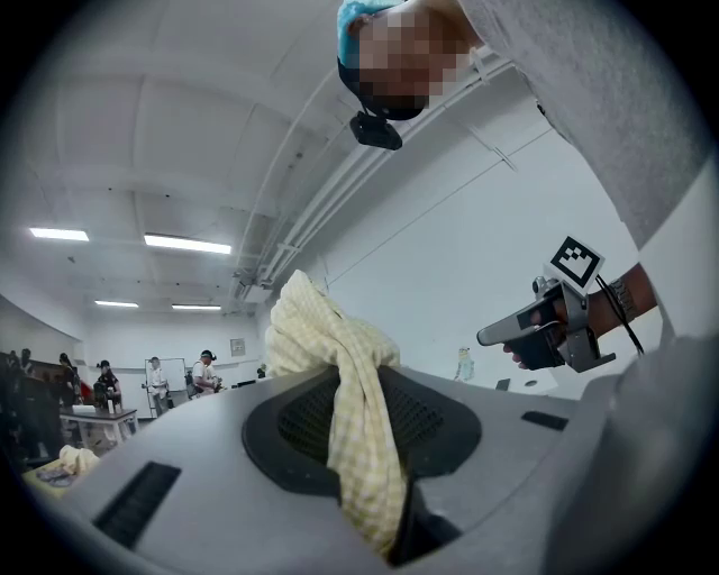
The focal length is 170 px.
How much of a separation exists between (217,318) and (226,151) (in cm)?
476.1

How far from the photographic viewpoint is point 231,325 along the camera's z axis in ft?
15.10

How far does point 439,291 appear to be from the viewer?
1.37 metres

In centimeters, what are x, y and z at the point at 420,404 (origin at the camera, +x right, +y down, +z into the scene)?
(2.9, 5.5, 6.7)

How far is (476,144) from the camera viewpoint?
1.10m

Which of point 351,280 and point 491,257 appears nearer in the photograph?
point 491,257

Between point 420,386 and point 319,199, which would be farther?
point 319,199

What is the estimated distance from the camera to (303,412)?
0.07 metres

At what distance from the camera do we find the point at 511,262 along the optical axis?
98.2cm

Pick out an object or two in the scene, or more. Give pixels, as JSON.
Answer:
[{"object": "cloth", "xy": [357, 449]}]

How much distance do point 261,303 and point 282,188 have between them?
3.79m

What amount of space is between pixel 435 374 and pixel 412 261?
1.05m

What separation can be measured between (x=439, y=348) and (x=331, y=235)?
2.05m

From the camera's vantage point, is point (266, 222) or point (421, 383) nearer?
point (421, 383)

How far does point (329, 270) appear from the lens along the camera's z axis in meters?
2.46

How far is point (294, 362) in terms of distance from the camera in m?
0.11

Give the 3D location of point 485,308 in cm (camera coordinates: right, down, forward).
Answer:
(95.7, 16.5, 110.3)

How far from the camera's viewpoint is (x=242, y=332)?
187.31 inches
